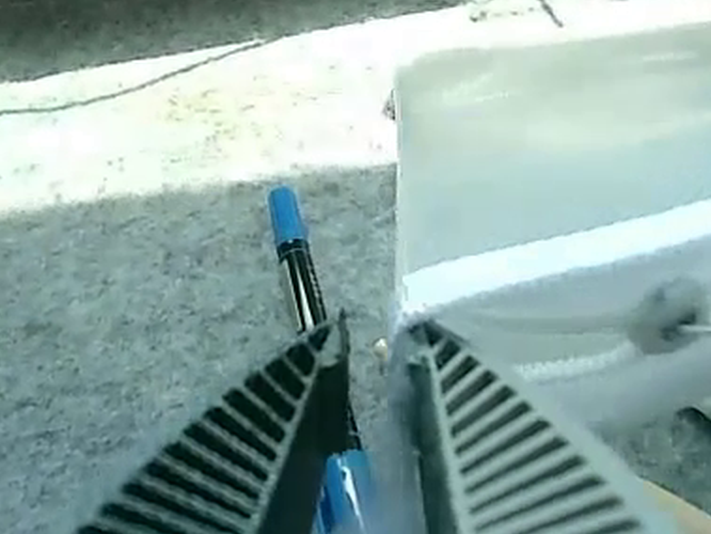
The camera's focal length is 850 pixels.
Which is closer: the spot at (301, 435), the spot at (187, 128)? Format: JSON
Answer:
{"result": "spot at (301, 435)"}
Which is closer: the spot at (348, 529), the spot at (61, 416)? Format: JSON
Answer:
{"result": "spot at (348, 529)"}
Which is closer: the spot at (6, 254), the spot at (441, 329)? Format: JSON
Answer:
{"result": "spot at (441, 329)"}
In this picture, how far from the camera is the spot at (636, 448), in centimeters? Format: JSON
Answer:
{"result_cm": 21.6}
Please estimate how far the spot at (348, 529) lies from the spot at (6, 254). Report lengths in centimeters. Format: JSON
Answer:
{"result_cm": 15.6}
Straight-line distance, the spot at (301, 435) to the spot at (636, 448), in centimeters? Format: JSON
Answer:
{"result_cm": 13.3}
